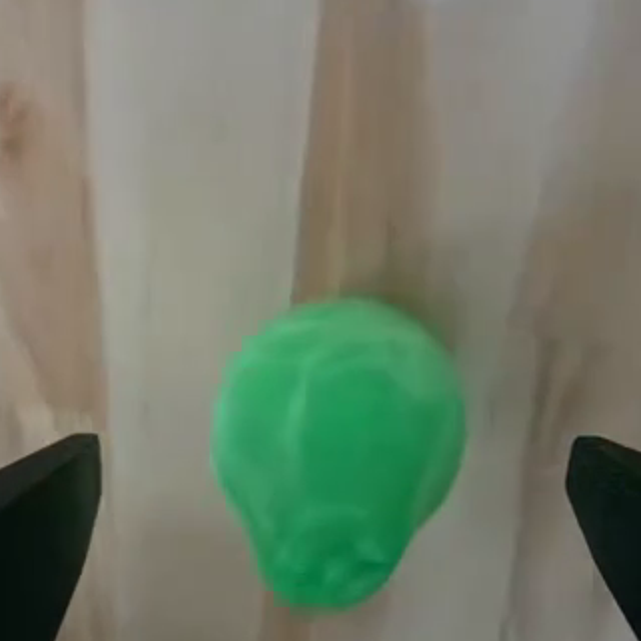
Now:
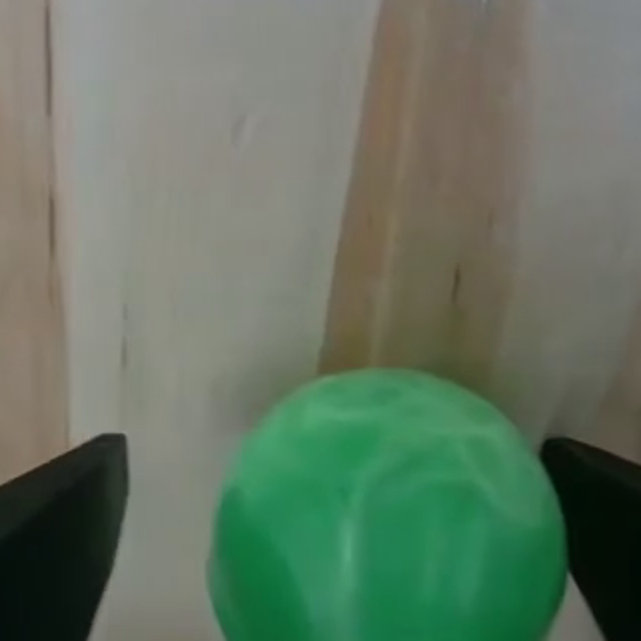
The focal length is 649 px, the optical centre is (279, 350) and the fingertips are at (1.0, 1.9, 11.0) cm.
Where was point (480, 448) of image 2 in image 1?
[393, 346]
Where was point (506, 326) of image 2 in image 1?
[431, 265]
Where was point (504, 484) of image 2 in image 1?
[406, 367]
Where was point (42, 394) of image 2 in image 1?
[83, 338]
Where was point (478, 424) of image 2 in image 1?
[393, 331]
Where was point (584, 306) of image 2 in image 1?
[487, 247]
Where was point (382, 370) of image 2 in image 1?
[337, 301]
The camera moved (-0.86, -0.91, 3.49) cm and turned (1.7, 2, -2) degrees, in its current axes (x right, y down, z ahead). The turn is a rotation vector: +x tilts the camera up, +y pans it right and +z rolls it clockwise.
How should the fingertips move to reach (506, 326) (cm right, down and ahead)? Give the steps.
Match in image 1: (431, 265)
Lens distortion: small
Corrected for the turn = (431, 265) rotated by (-1.7, -2, 2) degrees = (409, 290)
Shift in x = 409 - 506 = -97 px
Pixels from centre = 409 - 279 = 130 px
Depth = (focal length * move right - pixels from centre * move ahead) / shift = (649 * (-0.86) - 130 * 3.49) / (-97) = (-558.14 - 453.7) / (-97) = -1011.84 / (-97) = 10.4 cm
Right of the camera = (x - centre x) * depth / focal length = (506 - 279) * 10.4 / 649 = 3.6 cm
Down from the camera = (y - centre y) * depth / focal length = (326 - 350) * 10.4 / 649 = -0.4 cm
From the fingertips = (right, down, depth) - fingertips = (3.6, -0.4, 10.4) - (1.0, 1.9, 11.0) = (2.6, -2.3, -0.6) cm
Would closing now pinch that exact spot? no
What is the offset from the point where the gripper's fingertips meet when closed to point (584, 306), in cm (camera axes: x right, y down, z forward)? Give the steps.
Match in image 1: (487, 247)
Lens distortion: small
Corrected for the turn = (487, 247) rotated by (-1.7, -2, 2) degrees = (465, 274)
Shift in x = 465 - 584 = -119 px
Pixels from centre = 465 - 279 = 186 px
Depth = (focal length * move right - pixels from centre * move ahead) / shift = (649 * (-0.86) - 186 * 3.49) / (-119) = (-558.14 - 649.14) / (-119) = -1207.28 / (-119) = 10.1 cm
Right of the camera = (x - centre x) * depth / focal length = (584 - 279) * 10.1 / 649 = 4.7 cm
Down from the camera = (y - centre y) * depth / focal length = (306 - 350) * 10.1 / 649 = -0.7 cm
From the fingertips = (right, down, depth) - fingertips = (4.7, -0.7, 10.1) - (1.0, 1.9, 11.0) = (3.7, -2.6, -0.9) cm
Would closing now pinch that exact spot? no
